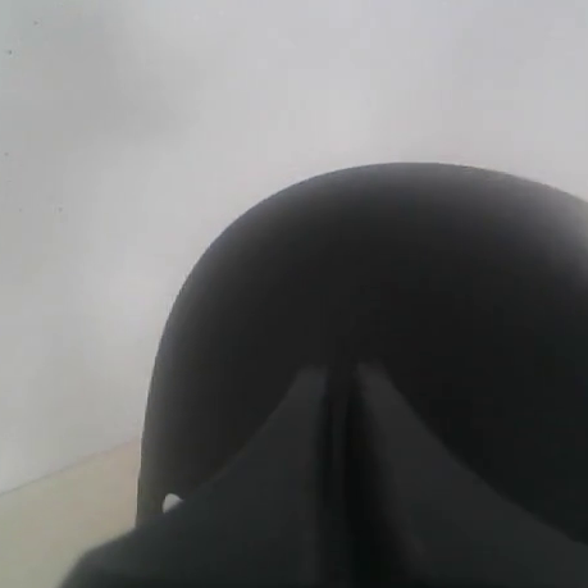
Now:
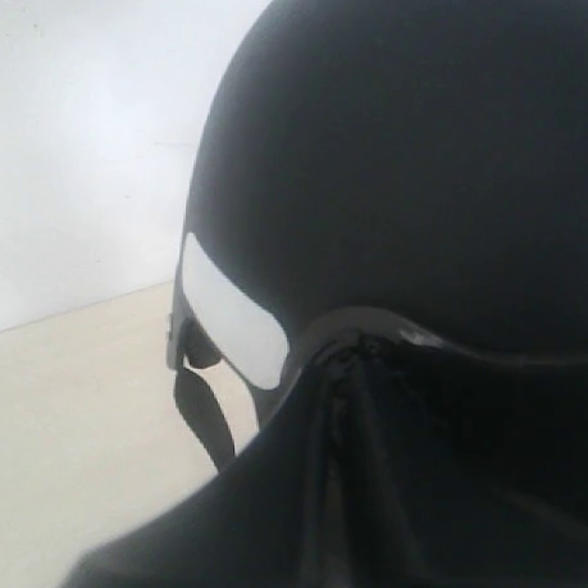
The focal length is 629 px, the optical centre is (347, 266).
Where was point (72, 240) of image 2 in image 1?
[96, 393]
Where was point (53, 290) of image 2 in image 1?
[77, 441]
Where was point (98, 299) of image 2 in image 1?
[118, 446]
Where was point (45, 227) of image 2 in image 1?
[72, 384]
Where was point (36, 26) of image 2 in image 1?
[69, 215]
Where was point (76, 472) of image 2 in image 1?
out of view
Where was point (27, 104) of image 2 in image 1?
[60, 279]
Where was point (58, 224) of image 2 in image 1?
[83, 380]
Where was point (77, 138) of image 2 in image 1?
[102, 303]
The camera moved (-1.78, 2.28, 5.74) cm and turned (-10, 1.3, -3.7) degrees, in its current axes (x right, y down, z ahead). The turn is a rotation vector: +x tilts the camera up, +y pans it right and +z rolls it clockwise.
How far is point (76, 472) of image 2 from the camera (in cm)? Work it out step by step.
In image 1: out of view, so can't triangulate
Estimated depth ~ 48.5 cm
